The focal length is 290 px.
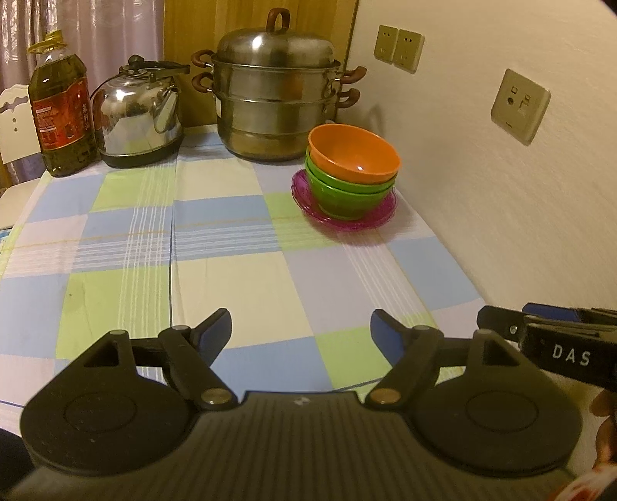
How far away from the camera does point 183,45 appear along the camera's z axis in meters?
0.567

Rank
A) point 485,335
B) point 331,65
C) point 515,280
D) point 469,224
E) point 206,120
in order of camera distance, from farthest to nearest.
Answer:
point 206,120, point 331,65, point 469,224, point 515,280, point 485,335

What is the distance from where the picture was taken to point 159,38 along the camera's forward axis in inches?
41.93

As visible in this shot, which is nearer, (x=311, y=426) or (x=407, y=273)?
(x=311, y=426)

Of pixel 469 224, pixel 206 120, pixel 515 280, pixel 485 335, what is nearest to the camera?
pixel 485 335

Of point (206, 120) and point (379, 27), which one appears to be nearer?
point (379, 27)

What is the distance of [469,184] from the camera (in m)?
0.432

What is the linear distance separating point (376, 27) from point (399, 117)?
0.276 metres

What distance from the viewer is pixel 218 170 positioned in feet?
1.926

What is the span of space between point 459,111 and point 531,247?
264mm

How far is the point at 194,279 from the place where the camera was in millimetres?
391

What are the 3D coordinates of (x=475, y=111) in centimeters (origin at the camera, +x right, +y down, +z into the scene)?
(29.1, -22.8, 38.1)

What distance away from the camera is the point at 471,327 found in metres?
0.380

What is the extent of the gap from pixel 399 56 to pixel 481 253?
0.460 metres

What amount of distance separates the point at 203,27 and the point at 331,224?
0.620 meters

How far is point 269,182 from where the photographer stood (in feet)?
1.892

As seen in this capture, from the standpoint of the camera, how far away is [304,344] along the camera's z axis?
0.343m

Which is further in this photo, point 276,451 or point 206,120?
point 206,120

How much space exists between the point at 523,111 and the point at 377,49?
17.39 inches

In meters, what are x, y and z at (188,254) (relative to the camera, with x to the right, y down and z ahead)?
(-0.176, 0.012, 0.421)

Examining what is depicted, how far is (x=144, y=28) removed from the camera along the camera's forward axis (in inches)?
40.07

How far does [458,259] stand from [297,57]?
19.40 inches

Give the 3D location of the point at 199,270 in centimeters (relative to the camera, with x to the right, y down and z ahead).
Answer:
(-15.1, 3.4, 40.3)
